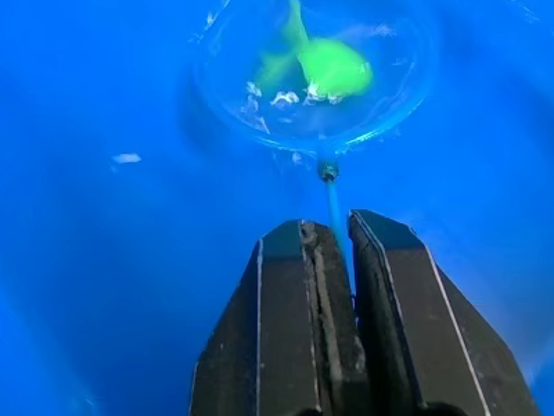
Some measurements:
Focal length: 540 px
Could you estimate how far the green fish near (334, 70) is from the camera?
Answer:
0.147 meters
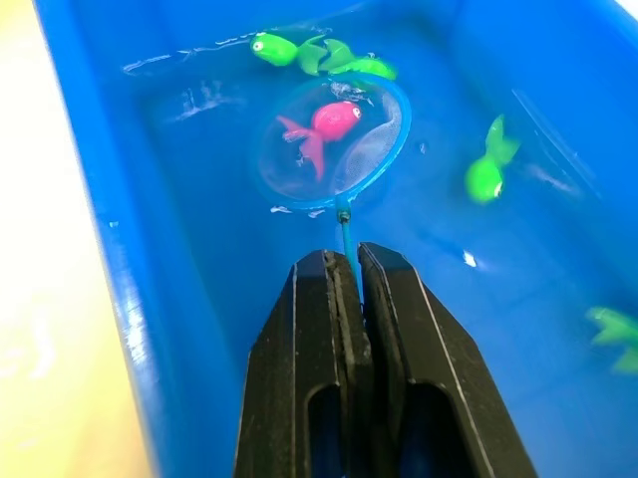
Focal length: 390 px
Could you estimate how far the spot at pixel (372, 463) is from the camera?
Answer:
0.062 meters
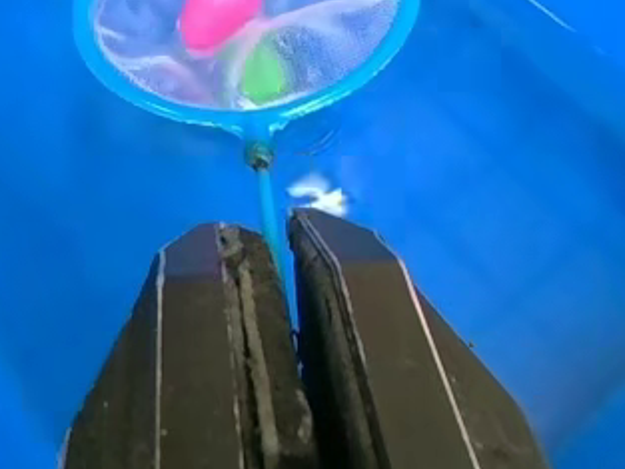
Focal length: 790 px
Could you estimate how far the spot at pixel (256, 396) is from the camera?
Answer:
0.065 meters
